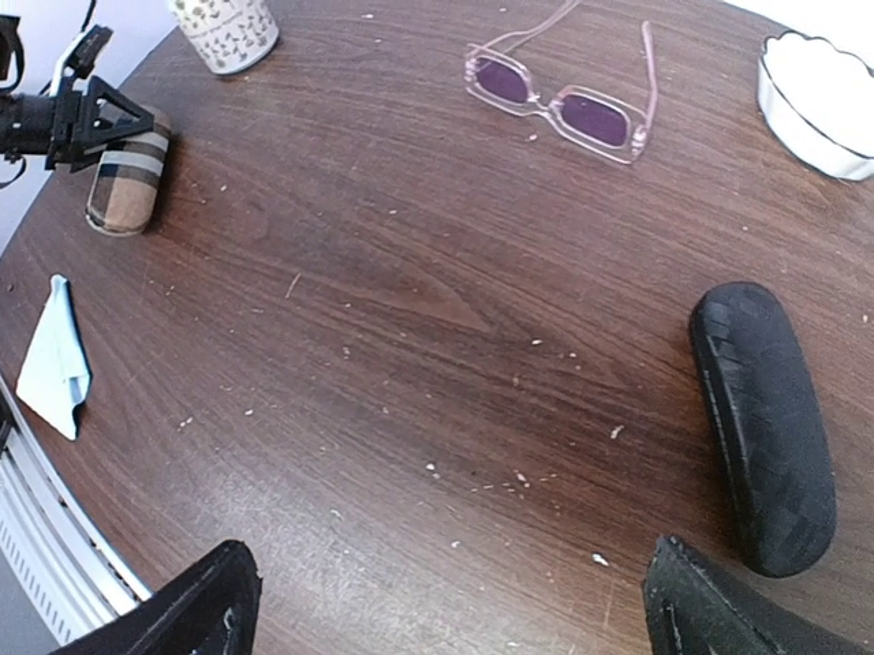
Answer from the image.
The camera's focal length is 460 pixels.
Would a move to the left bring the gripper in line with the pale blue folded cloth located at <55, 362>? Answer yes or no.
Yes
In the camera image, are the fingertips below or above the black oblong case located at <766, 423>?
Below
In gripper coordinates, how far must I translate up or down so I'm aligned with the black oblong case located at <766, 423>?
Down: 0.029 m
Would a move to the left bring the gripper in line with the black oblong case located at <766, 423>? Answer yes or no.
No
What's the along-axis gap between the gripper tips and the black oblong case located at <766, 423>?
0.085 m
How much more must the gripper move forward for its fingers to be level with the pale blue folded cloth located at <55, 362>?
0.218 m
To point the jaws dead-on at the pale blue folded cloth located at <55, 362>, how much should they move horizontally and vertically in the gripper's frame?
Left: 0.361 m and down: 0.075 m
